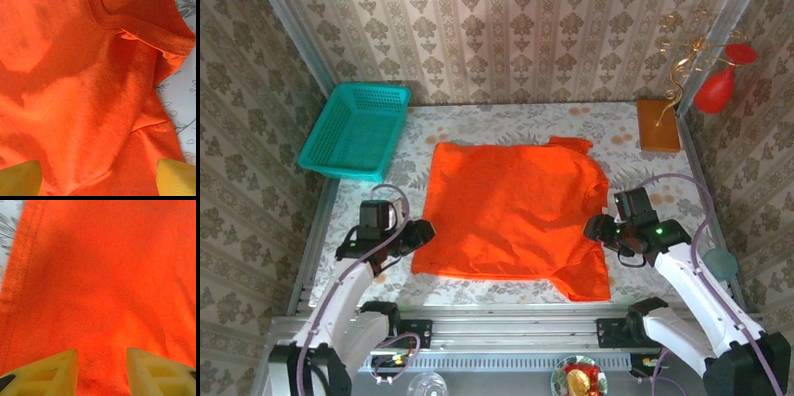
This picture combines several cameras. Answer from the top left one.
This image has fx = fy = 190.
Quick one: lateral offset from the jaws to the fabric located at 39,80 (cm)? Roughly 6.7 centimetres to the left.
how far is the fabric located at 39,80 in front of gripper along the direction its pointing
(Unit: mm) 136 millimetres or so.
